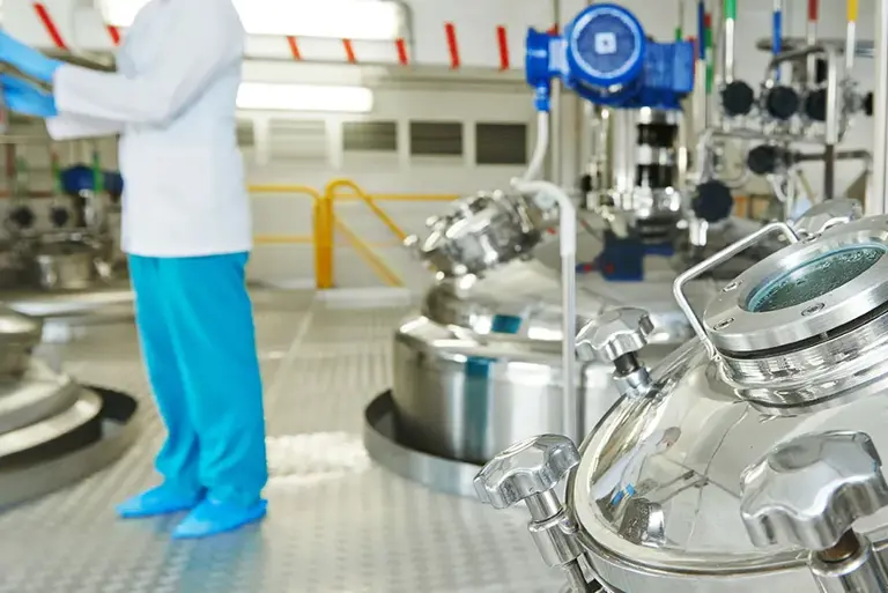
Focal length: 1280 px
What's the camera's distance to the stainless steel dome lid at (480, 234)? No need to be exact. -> approx. 13ft
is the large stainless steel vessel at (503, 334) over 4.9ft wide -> nope
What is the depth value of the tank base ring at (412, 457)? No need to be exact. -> approx. 13ft
